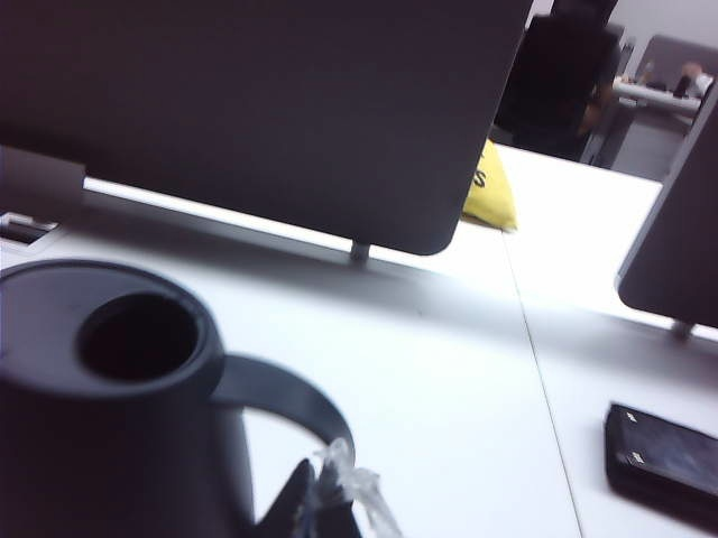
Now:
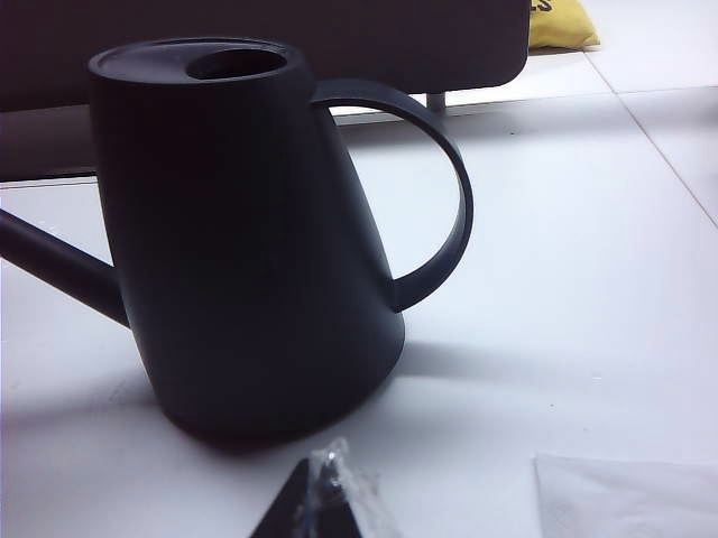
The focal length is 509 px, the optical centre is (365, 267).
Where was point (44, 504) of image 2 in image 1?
out of view
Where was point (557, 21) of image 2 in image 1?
[486, 199]
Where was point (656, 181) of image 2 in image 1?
[532, 418]
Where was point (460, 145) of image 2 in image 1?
[371, 310]
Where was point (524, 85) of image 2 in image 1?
[442, 259]
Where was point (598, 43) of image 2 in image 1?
[516, 228]
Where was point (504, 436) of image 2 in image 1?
out of view
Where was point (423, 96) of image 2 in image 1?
[349, 241]
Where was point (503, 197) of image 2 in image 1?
[393, 397]
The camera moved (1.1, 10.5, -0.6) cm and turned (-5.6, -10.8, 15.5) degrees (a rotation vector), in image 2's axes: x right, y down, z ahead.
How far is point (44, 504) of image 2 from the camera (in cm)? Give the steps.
Same point in image 1: out of view, so can't triangulate
Estimated depth ≈ 24.0 cm
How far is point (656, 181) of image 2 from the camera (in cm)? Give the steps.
Same point in image 1: (532, 418)
Lens distortion: small
With the camera's turn undone = (532, 418) rotated by (5.6, 10.8, -15.5) degrees = (672, 310)
Shift in y = 310 - 181 = 129 px
Pixels from centre = 310 - 267 = 43 px
Depth = (focal length × move down - pixels from centre × move ahead) / shift = (509 × 10.5 - 43 × (-0.6)) / 129 = (5344.5 - (-25.8)) / 129 = 5370.3 / 129 = 41.6 cm
